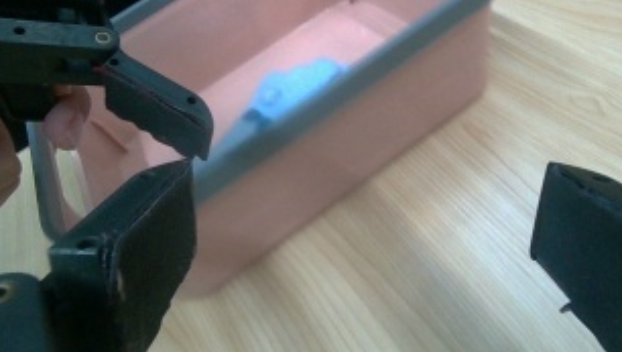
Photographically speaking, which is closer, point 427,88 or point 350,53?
point 427,88

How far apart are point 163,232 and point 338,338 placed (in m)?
0.161

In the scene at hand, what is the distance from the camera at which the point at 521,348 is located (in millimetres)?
191

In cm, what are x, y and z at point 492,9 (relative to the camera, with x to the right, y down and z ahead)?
(13.6, -12.5, 32.4)

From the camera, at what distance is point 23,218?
35.2 centimetres

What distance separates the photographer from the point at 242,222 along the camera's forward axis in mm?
227

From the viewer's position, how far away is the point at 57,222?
0.670 ft

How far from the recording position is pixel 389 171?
269 millimetres

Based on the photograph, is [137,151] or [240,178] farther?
[137,151]

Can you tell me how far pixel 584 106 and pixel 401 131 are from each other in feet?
0.355

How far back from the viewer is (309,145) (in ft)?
0.706

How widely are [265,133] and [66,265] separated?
13.5 cm

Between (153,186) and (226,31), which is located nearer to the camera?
(153,186)

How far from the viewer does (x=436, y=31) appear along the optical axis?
8.23 inches

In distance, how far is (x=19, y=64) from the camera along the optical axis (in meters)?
0.138

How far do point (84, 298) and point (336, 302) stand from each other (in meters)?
0.179

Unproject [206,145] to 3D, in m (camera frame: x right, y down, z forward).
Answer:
(-0.036, -0.011, 0.155)

